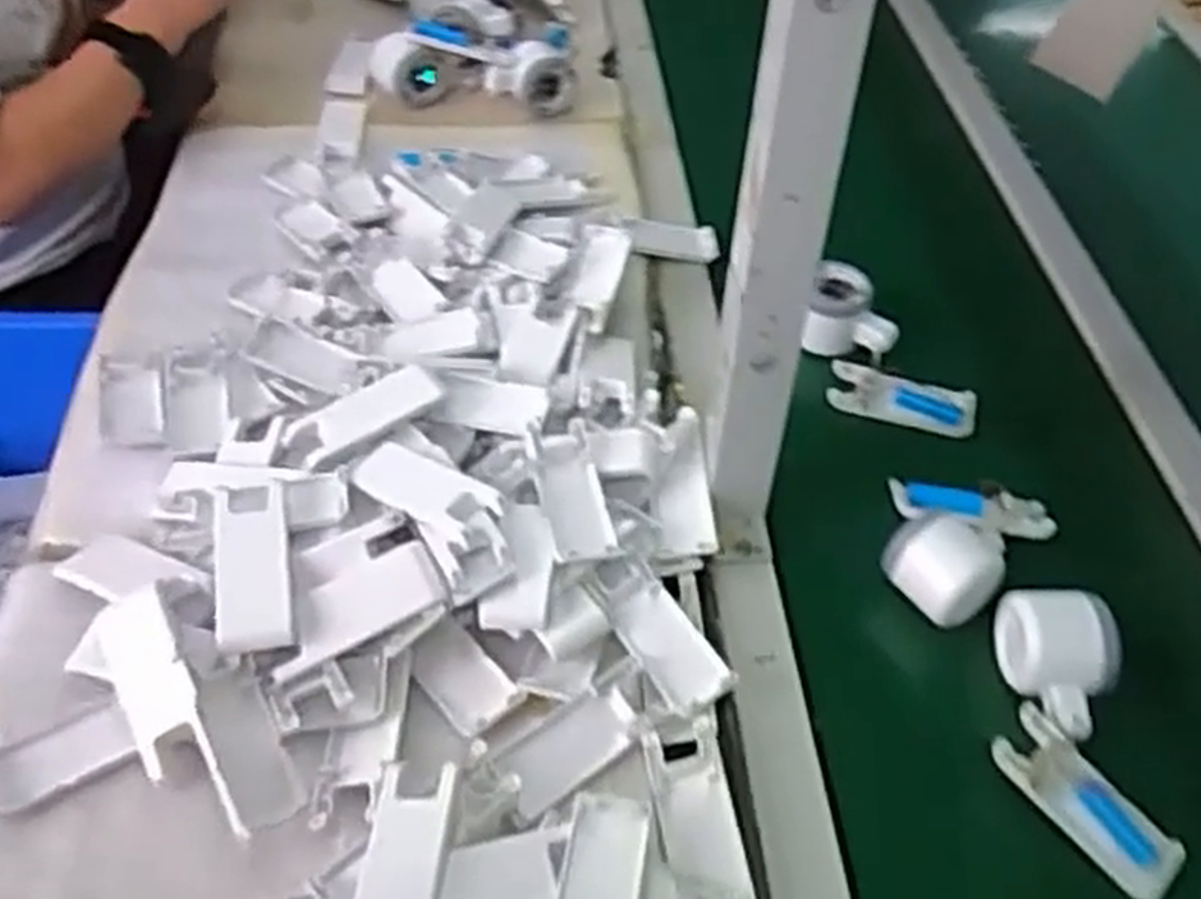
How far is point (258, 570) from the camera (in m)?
0.64
